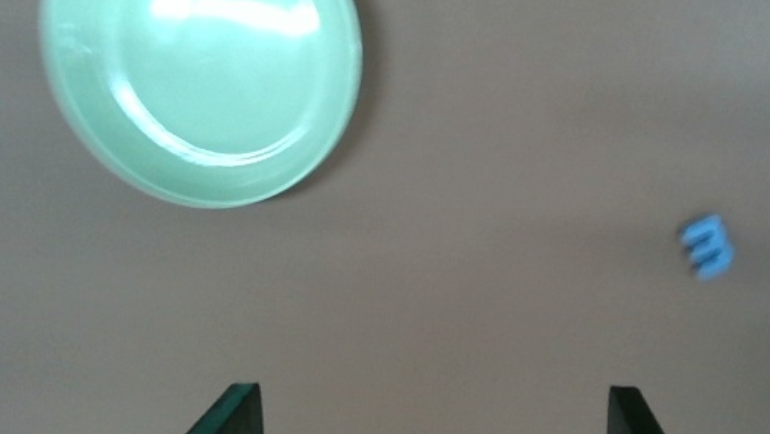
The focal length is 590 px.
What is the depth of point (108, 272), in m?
0.423
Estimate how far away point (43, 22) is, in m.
0.359
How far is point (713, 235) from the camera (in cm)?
38.7
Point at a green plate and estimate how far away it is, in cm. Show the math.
Position in the image: (199, 23)
Edge pixels: (41, 40), (359, 40)
Span in the image = 359 - 41 = 318 px
True span ≈ 20.2 cm
Distance from the camera = focal length × true span / span in the image = 590 × 20.2 / 318 = 37.5 cm
